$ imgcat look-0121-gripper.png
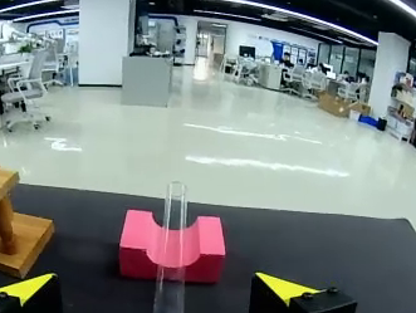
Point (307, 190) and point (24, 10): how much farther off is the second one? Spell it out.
Two hundred thirty-seven centimetres
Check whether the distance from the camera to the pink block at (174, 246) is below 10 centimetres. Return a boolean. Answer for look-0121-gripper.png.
False
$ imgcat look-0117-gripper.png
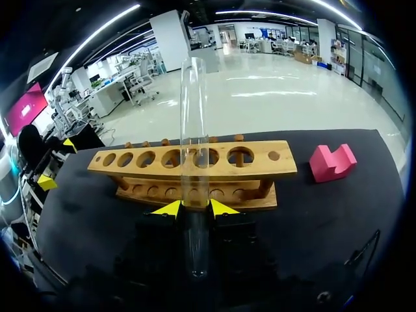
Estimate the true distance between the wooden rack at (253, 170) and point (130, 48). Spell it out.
Six hundred eighty centimetres
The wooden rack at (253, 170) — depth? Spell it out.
Ten centimetres
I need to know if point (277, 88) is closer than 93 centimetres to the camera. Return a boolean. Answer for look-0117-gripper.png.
False
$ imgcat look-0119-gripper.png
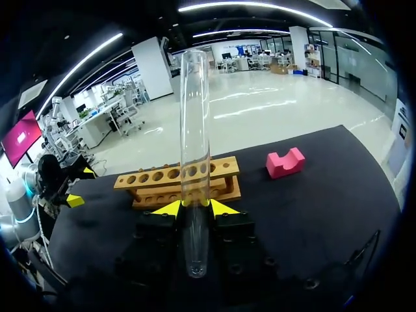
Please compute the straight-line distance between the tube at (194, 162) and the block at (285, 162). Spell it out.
Twenty-five centimetres
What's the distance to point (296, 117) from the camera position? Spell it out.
One hundred eighty-four centimetres
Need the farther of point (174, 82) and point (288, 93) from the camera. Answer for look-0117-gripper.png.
Point (174, 82)
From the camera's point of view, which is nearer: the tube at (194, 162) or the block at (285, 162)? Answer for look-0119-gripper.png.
The tube
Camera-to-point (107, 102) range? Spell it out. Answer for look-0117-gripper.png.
Two hundred eighty-four centimetres
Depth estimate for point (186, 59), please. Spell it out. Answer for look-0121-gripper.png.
Five hundred eighty-five centimetres
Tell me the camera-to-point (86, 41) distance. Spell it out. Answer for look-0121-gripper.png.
Four hundred twenty-seven centimetres
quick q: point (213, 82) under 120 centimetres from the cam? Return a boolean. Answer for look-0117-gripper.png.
False
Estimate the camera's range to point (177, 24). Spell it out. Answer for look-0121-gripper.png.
Five hundred fifty-six centimetres
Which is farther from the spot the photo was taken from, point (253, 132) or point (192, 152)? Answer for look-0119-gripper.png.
Point (253, 132)
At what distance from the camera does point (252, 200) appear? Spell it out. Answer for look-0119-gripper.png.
Twenty-four centimetres
